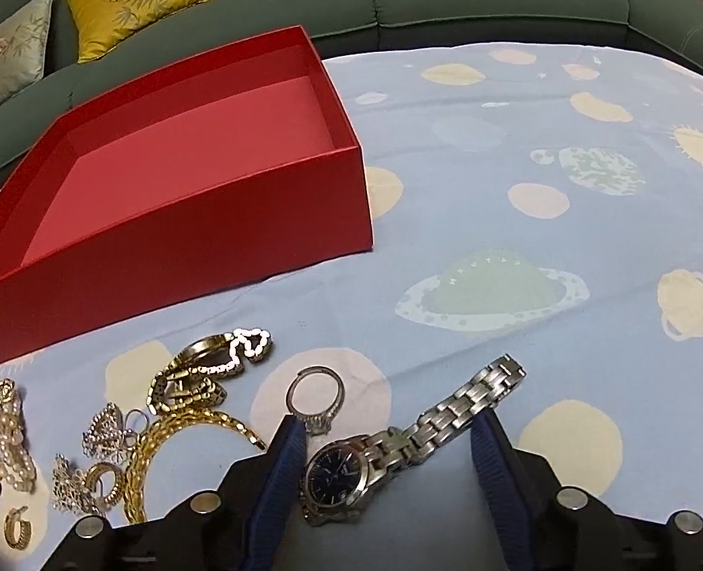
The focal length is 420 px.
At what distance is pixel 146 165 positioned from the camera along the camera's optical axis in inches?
10.67

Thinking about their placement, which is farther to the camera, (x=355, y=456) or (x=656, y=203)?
(x=656, y=203)

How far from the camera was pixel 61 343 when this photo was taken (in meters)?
0.17

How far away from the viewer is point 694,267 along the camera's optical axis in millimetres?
141

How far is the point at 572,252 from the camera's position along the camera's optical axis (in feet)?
0.52

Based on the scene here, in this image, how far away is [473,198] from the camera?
188 mm

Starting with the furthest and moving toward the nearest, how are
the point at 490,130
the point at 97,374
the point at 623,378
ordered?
the point at 490,130 → the point at 97,374 → the point at 623,378

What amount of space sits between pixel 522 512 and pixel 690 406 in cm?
9.4

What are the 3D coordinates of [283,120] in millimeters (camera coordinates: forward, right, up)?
(272, -49, 115)

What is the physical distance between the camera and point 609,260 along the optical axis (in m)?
0.15

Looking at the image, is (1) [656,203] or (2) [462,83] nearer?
(1) [656,203]

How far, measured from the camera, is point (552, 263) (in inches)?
6.13

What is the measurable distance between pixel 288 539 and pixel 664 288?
0.562ft

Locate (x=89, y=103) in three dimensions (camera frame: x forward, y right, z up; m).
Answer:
(0.289, -0.235, 0.164)

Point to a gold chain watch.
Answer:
(194,379)

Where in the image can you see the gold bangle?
[145, 454]

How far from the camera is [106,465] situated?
4.94 inches

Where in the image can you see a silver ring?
(316, 396)

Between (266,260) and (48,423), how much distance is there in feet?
0.41

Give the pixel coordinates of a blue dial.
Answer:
[351, 470]

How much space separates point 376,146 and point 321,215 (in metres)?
0.10

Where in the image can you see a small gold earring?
[19,527]
